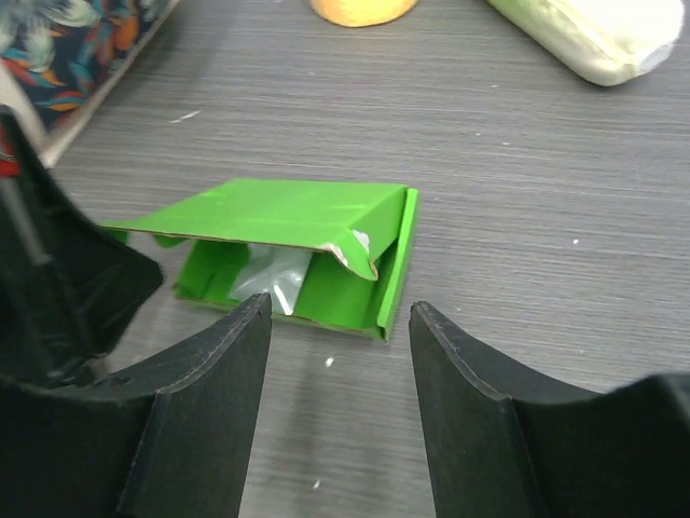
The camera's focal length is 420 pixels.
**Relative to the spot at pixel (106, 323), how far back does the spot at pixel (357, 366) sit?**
4.8 cm

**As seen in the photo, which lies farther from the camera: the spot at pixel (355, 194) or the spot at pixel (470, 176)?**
the spot at pixel (470, 176)

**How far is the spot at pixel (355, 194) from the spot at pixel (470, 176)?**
11.7 cm

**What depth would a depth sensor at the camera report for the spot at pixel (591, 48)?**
31.5 cm

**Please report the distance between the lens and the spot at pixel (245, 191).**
24.7 cm

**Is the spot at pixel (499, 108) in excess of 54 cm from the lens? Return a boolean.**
false

